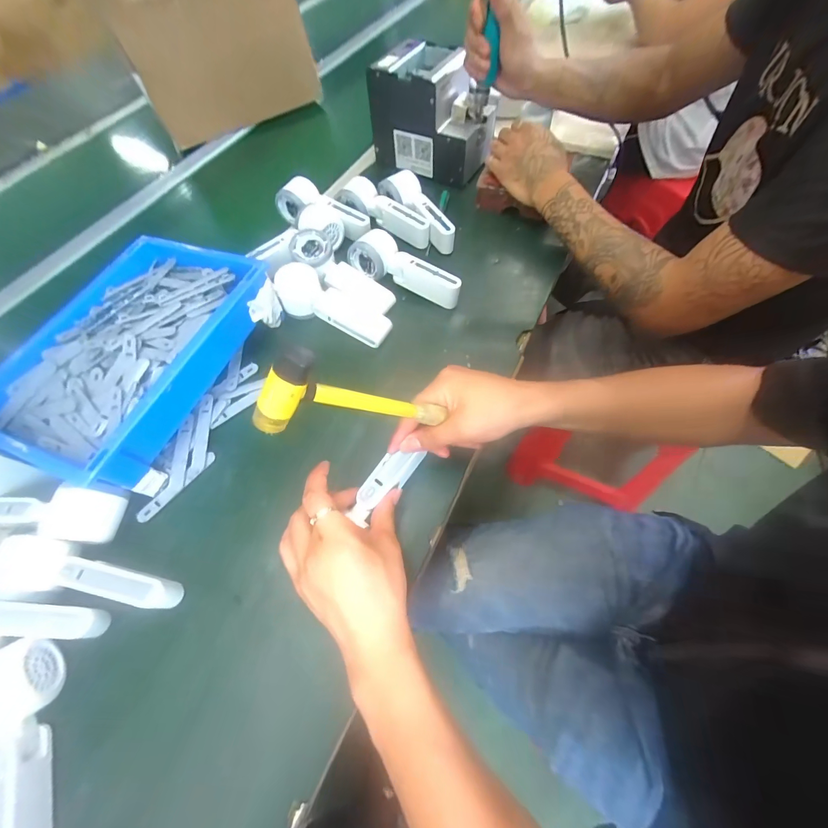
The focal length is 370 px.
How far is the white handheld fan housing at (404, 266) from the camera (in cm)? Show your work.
Edges: (353, 242), (455, 307)
True size ≈ 17.0 cm
Size in pixels = √((455 − 353)² + (307 − 242)²) = 121 px
Depth = focal length × true size ÷ size in pixels = 370 × 17.0 ÷ 121 = 52.0 cm
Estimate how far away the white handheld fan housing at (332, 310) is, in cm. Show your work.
Edges: (275, 274), (381, 343)
True size ≈ 17.2 cm
Size in pixels = √((381 − 275)² + (343 − 274)²) = 126 px
Depth = focal length × true size ÷ size in pixels = 370 × 17.2 ÷ 126 = 50.5 cm
